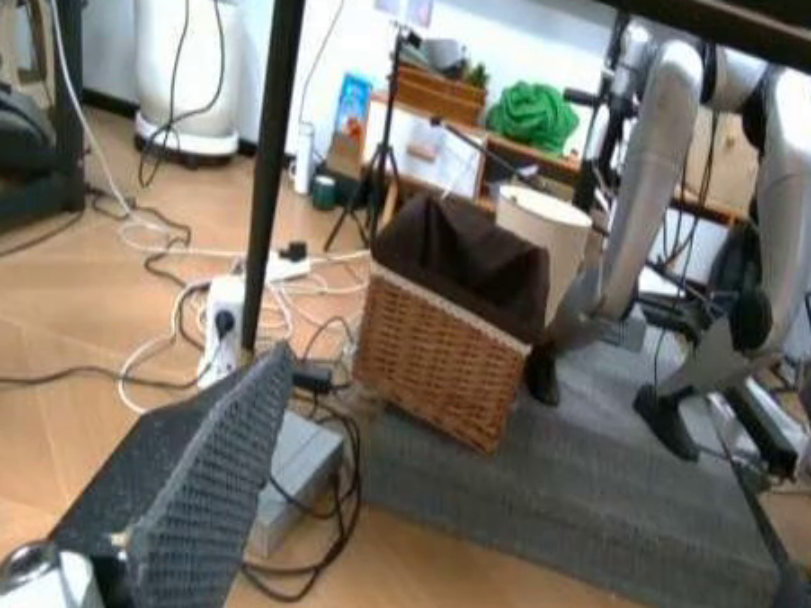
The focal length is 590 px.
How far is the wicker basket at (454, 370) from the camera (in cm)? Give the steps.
True size ≈ 28.9 cm
Opposite edges: (363, 320), (511, 402)
Size in pixels = √((511 - 363)² + (402 - 320)²) = 169 px
Depth = focal length × true size / size in pixels = 590 × 28.9 / 169 = 100.9 cm
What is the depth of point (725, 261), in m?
2.38
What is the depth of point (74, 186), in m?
1.70
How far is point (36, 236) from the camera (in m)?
1.55
